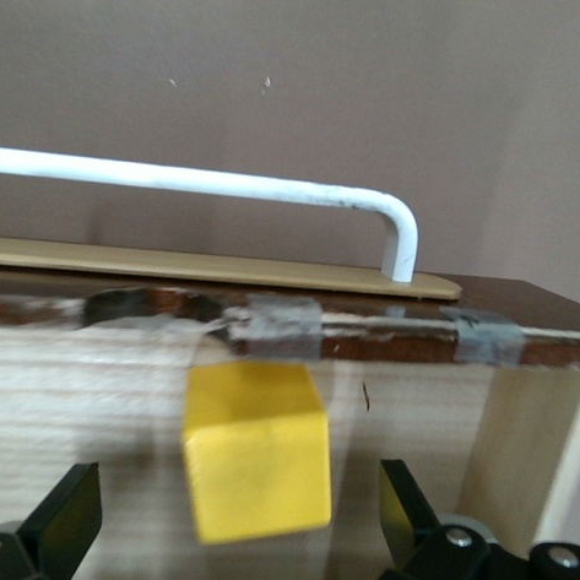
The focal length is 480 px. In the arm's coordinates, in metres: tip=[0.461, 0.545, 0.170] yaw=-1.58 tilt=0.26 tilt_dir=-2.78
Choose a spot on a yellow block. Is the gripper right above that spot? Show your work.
Yellow block: pixel (256, 450)
Going straight down, the gripper lands at: (240, 468)
Offset right in the image ≈ 0.005 m
Offset up in the image ≈ 0.011 m
Image right, in the arm's axes = (cos(yaw), sin(yaw)) = (cos(-1.58), sin(-1.58)) = (-0.009, -1.000)
Image up, in the arm's axes = (-sin(yaw), cos(yaw)) = (1.000, -0.009)
Move = offset right * image right + offset up * image up = 0.005 * (-0.009, -1.000) + 0.011 * (1.000, -0.009) = (0.011, -0.005) m
Target = tip + move = (0.461, 0.545) + (0.011, -0.005) = (0.472, 0.540) m
Length of the move = sqrt(0.011^2 + (-0.005)^2) = 0.012 m
Lined up (within 0.02 m)? 0.012 < 0.02, so yes
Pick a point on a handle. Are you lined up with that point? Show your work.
Handle: pixel (160, 184)
Going straight down, the gripper lands at: (240, 468)
Offset right in the image ≈ -0.021 m
Offset up in the image ≈ 0.094 m
Image right, in the arm's axes = (cos(yaw), sin(yaw)) = (cos(-1.58), sin(-1.58)) = (-0.009, -1.000)
Image up, in the arm's axes = (-sin(yaw), cos(yaw)) = (1.000, -0.009)
Move = offset right * image right + offset up * image up = -0.021 * (-0.009, -1.000) + 0.094 * (1.000, -0.009) = (0.094, 0.020) m
Target = tip + move = (0.461, 0.545) + (0.094, 0.020) = (0.555, 0.565) m
Length of the move = sqrt(0.094^2 + 0.020^2) = 0.096 m
Lined up (within 0.02 m)? 0.096 >= 0.02, so no
